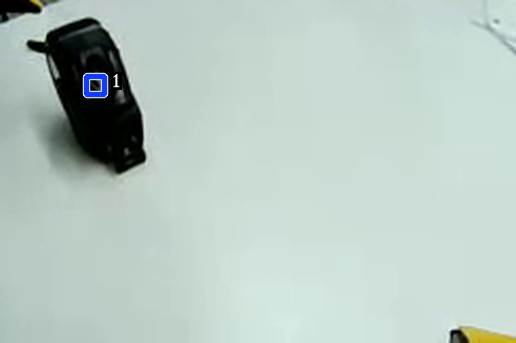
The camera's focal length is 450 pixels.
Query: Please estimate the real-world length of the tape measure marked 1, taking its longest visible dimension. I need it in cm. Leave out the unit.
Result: 10.7
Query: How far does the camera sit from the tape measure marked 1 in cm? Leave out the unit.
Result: 28.6
